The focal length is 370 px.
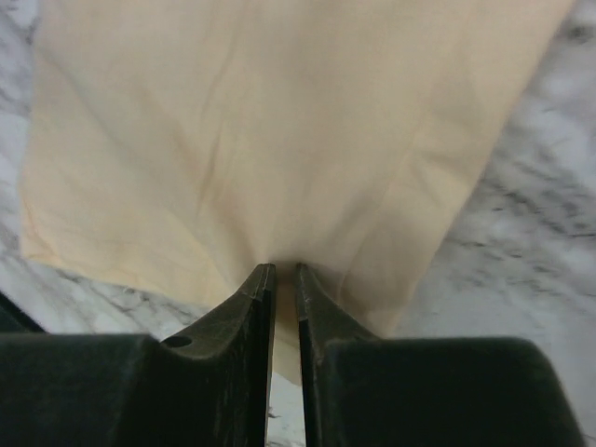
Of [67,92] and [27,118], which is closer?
[67,92]

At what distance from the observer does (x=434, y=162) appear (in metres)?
0.11

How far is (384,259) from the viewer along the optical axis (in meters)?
0.13

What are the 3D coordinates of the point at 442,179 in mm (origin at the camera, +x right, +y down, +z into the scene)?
(45, -15, 115)

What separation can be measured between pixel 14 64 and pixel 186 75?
10.7cm

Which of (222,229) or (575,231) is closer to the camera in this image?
(575,231)

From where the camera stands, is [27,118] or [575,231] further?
[27,118]

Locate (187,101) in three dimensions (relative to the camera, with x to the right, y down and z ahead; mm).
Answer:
(-44, -48, 142)

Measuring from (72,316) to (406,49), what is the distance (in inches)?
9.91

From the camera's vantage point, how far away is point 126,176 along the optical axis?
168 millimetres

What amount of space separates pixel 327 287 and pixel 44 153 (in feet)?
0.52

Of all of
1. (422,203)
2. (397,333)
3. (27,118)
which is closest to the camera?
(422,203)

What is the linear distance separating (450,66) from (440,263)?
6.4 centimetres

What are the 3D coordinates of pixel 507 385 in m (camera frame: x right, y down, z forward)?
(0.017, 0.013, 0.030)

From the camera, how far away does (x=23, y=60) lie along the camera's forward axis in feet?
0.57

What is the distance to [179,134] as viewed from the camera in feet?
0.49

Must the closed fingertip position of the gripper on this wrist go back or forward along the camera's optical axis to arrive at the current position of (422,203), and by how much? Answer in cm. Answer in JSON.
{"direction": "back", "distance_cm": 2.9}

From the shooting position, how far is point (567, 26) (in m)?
0.09

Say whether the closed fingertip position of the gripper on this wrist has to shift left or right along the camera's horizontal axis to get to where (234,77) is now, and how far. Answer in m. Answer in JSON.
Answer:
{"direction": "left", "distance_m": 0.018}

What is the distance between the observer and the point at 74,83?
0.16m

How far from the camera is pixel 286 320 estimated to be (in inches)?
6.20

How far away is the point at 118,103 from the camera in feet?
0.51

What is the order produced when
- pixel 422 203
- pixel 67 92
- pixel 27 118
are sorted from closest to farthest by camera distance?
1. pixel 422 203
2. pixel 67 92
3. pixel 27 118

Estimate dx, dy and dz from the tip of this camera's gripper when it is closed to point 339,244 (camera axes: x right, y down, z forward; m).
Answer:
(0.020, -0.013, -0.013)

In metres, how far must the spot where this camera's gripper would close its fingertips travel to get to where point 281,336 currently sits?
0.03

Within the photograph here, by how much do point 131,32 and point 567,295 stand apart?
0.598 feet

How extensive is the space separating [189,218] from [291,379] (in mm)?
90
